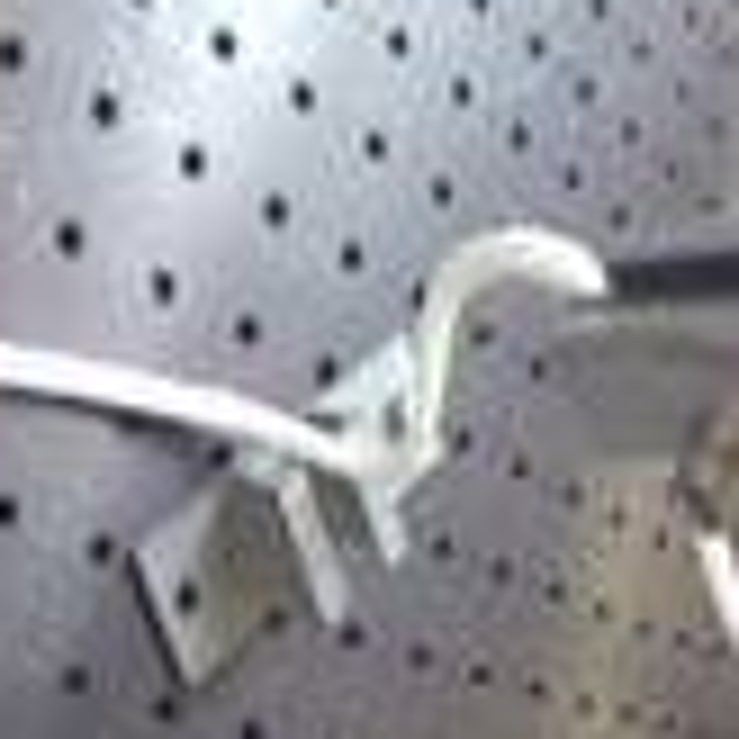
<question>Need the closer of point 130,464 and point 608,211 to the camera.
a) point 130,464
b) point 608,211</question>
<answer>a)</answer>
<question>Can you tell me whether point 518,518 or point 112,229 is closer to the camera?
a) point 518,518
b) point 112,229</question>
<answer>b)</answer>
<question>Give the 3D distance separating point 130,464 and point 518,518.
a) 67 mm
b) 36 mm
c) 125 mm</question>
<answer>c)</answer>
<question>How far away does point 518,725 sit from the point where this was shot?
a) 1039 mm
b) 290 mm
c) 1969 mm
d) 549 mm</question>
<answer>b)</answer>
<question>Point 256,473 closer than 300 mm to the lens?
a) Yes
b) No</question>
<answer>a)</answer>
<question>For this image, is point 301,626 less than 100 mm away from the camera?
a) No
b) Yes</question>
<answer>a)</answer>
